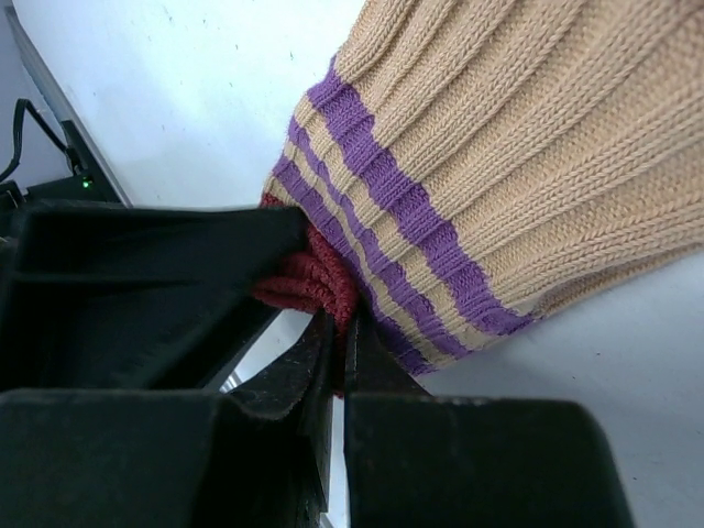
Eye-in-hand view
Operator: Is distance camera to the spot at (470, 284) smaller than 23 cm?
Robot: yes
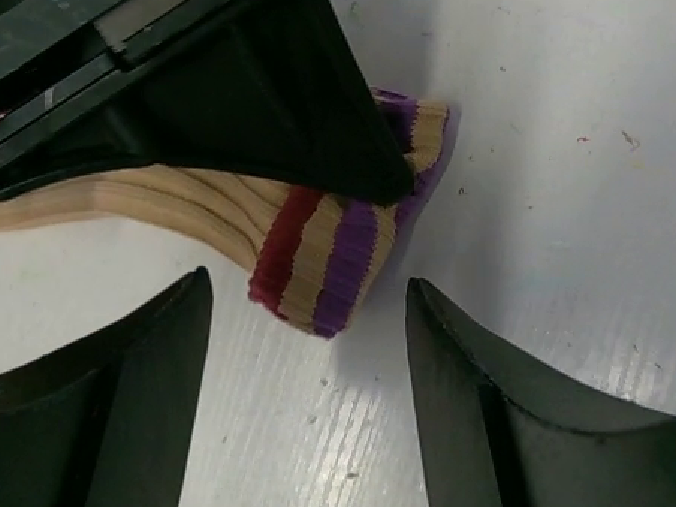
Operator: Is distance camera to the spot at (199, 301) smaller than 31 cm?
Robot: yes
